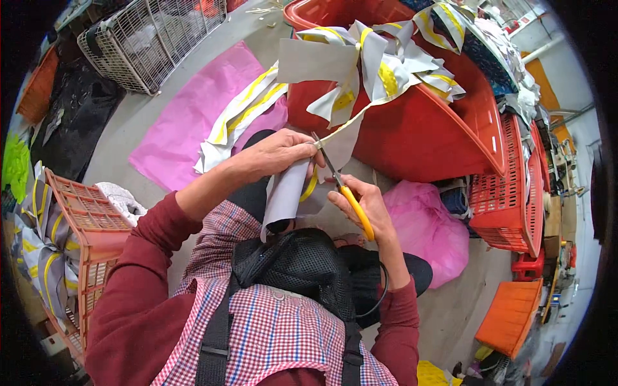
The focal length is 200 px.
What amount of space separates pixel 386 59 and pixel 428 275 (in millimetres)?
553

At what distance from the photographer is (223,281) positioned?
23.6 centimetres

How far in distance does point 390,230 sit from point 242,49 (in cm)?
111.3

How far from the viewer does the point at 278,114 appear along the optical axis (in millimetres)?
763

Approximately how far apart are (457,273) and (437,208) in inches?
15.84

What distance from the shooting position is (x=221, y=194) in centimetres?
26.0

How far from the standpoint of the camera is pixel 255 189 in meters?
0.40

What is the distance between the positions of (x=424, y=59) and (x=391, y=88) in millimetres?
521

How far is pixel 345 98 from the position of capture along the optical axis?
0.50 metres

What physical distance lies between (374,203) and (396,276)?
0.465 feet

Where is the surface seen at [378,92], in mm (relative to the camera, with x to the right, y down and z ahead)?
(135, -189, 313)

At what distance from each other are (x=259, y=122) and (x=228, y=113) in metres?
0.15

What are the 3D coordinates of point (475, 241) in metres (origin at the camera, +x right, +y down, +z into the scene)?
(1.261, 0.343, 1.028)

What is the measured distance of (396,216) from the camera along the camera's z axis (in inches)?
32.81

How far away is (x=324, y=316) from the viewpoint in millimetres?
234

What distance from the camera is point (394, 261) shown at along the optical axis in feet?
0.98

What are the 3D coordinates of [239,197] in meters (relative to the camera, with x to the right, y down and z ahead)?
(-0.139, 0.006, 0.403)

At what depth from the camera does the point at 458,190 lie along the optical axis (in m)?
0.70
